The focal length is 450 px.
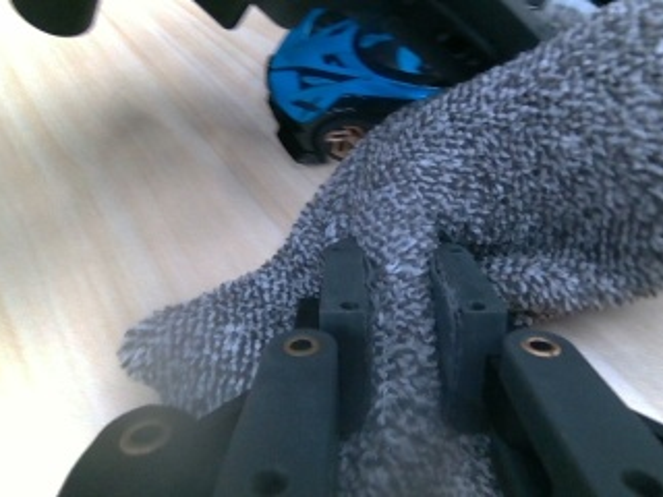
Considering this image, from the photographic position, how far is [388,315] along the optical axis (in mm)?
82

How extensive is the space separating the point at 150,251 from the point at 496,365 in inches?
4.52

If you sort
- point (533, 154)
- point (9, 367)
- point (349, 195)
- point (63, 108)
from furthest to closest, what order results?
point (63, 108) → point (9, 367) → point (349, 195) → point (533, 154)

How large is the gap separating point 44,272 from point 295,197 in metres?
0.085

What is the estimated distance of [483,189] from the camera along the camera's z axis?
8.3cm

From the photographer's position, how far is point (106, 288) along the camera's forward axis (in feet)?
0.469

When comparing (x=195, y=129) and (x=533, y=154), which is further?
(x=195, y=129)

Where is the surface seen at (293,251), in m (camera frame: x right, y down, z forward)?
(-0.009, 0.001, 0.108)

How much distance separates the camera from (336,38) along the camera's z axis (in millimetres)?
144

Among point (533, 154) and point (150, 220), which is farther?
point (150, 220)

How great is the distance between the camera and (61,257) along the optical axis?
15.1 centimetres

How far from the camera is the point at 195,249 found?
0.144 m

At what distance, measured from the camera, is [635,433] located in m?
0.049

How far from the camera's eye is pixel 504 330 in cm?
7.0

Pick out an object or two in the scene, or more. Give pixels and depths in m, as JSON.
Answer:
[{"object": "cloth", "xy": [558, 164], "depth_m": 0.074}, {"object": "car", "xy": [330, 71], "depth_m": 0.138}]

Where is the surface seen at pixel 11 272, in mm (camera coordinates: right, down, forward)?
(-105, 8, 152)

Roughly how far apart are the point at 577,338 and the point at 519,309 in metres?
0.028

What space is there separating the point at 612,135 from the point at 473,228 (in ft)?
0.094
